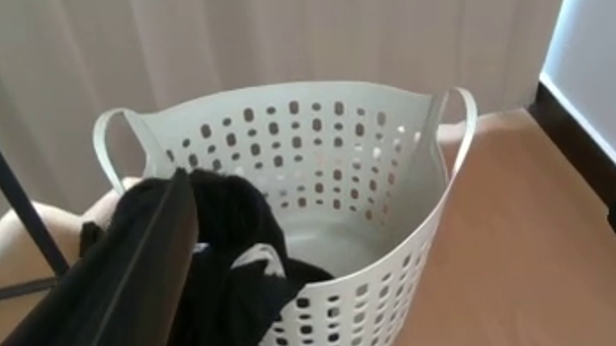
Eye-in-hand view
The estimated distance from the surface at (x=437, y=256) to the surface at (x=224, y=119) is 442 mm.
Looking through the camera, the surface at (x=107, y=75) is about 963 mm away.
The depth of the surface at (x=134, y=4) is 890 mm.
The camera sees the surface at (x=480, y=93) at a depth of 1209 mm.
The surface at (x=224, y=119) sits 863 mm from the camera.
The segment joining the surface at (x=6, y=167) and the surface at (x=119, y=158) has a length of 357 mm.
